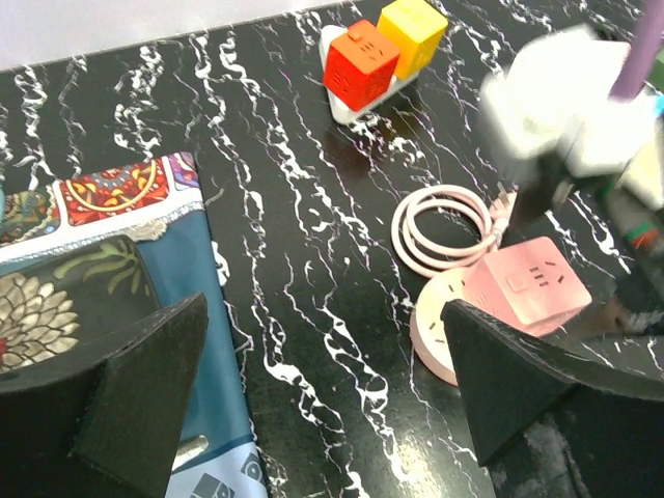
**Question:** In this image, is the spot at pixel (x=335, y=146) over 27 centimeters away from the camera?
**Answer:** yes

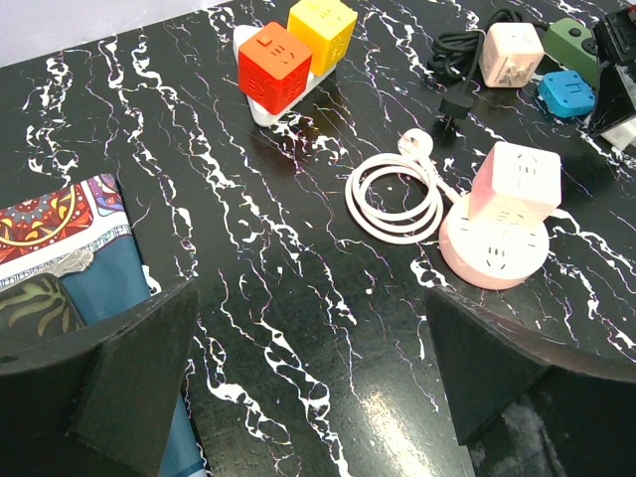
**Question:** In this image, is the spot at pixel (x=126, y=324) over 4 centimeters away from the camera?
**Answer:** yes

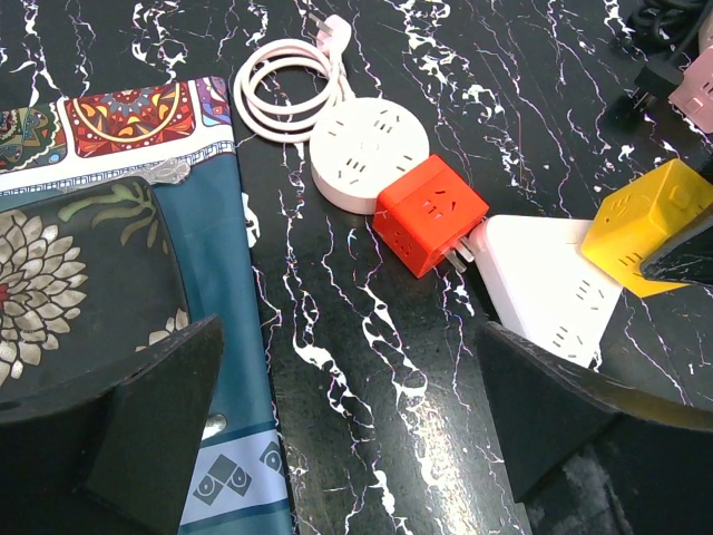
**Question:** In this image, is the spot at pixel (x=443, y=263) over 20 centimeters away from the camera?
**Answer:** yes

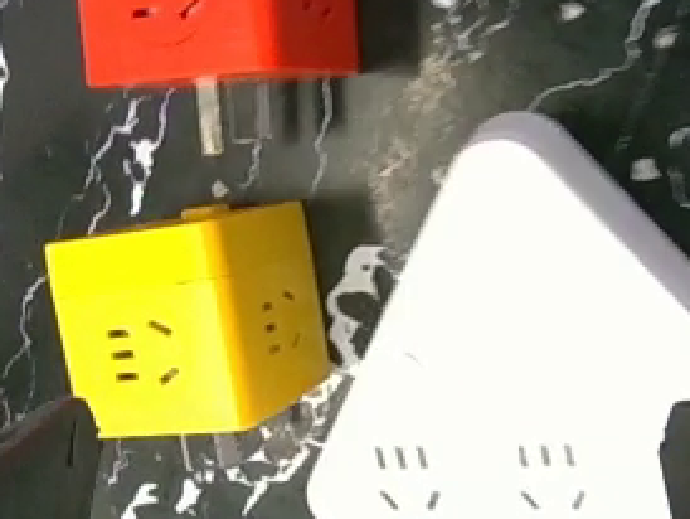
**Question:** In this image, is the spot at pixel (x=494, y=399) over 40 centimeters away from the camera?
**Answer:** no

